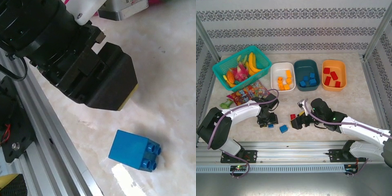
What depth does the camera see pixel (65, 8) at? [cm] Answer in JSON. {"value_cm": 18.2}
Compare the depth of pixel (61, 69) and the aluminium rail near (70, 172). Which is farther? Answer in JSON. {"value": "aluminium rail near (70, 172)"}
If I'm looking through this camera, how far away is pixel (31, 72)? [cm] Answer in JSON. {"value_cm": 44.2}
Distance between pixel (37, 119) and the aluminium rail near (70, 172) please
[cm] Answer in JSON. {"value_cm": 12.8}
What's the camera's distance to pixel (90, 174)? [cm] Answer in JSON. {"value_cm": 26.5}
